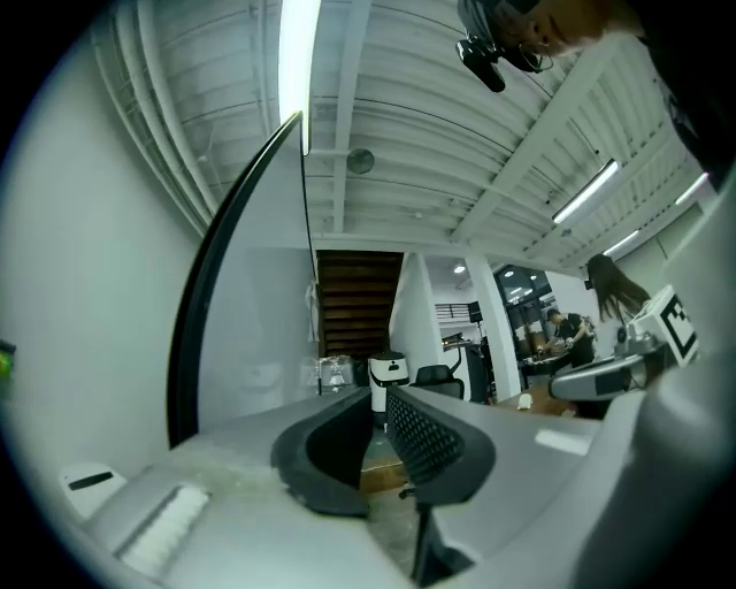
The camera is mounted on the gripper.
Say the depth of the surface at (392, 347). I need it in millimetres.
3201 millimetres

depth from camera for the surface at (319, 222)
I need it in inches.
80 inches

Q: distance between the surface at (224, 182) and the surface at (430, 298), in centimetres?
266 centimetres

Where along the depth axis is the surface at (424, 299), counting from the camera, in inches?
84 inches

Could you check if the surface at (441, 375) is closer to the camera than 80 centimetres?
no

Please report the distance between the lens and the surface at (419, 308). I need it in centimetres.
226 centimetres

